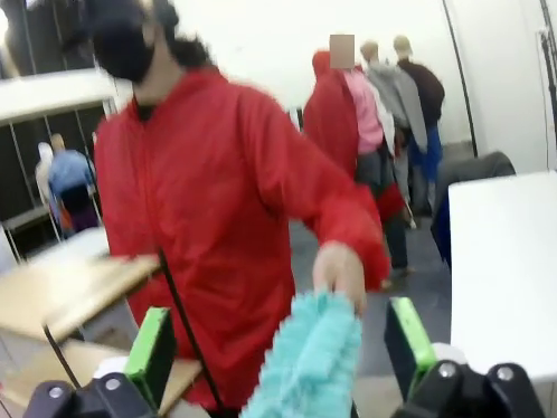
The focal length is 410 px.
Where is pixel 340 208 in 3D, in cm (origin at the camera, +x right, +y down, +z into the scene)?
(9.9, -0.1, 63.6)

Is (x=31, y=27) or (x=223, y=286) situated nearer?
(x=223, y=286)

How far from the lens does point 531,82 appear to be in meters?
2.804

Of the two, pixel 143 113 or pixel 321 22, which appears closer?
pixel 143 113

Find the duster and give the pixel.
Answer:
[303,376]

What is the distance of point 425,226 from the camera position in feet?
10.208

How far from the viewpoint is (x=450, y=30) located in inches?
116.92

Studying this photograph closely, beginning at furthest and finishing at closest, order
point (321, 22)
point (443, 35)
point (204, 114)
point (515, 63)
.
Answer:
point (321, 22)
point (443, 35)
point (515, 63)
point (204, 114)

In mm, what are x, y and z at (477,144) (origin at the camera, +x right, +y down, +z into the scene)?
(1725, -545, 3171)

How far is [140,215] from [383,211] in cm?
181.9

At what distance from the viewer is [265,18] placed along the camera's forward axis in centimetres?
520.4

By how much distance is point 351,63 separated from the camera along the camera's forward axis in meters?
2.274

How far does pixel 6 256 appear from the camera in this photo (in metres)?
4.408

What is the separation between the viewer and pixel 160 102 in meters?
0.713

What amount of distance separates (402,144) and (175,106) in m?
2.534

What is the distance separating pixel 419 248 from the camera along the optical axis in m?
2.764

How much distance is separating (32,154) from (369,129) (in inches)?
221.88

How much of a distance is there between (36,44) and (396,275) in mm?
6202
